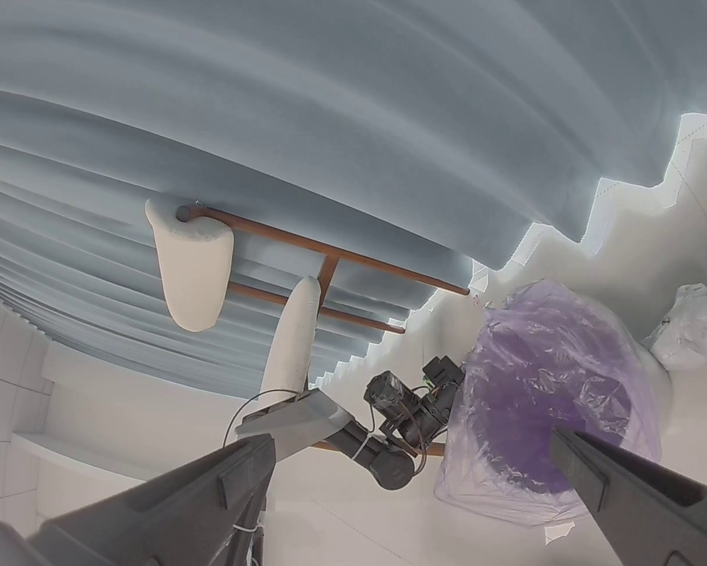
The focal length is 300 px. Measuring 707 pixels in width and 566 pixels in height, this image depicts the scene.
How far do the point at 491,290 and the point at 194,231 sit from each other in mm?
658

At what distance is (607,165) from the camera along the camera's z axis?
380 millimetres

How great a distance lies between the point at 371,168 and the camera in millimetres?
501

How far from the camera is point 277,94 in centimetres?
42.7

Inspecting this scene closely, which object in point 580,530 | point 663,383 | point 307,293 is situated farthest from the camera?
point 307,293

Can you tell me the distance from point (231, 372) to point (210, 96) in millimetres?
1930

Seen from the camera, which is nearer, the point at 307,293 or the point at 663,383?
the point at 663,383

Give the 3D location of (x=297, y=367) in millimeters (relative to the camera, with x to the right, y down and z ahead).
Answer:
(-95, 137, 493)

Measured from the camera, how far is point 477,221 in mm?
580

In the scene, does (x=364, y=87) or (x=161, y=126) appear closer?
(x=364, y=87)

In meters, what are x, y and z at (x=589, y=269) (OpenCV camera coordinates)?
(0.436, -0.028, 0.455)

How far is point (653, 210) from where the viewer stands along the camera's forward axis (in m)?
0.35

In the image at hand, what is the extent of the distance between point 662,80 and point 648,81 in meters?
0.05

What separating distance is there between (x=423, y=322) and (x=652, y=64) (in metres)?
0.86

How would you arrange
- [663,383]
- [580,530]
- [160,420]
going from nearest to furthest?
[663,383] < [580,530] < [160,420]

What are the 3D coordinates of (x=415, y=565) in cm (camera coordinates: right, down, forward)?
(12.7, 75.4, 60.3)

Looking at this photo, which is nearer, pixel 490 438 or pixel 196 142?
pixel 490 438

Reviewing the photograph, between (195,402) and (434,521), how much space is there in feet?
10.18

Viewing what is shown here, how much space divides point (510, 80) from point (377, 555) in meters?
1.27

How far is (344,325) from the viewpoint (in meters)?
1.05

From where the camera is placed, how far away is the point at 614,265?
1.330 feet

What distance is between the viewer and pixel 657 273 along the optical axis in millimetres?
326

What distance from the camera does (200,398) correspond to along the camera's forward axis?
300.6 centimetres
